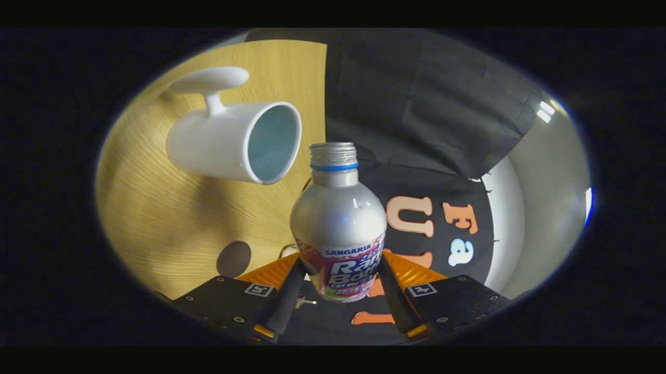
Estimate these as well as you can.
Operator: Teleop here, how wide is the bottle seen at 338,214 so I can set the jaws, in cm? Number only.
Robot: 6.1
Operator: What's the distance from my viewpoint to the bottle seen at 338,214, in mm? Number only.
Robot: 93
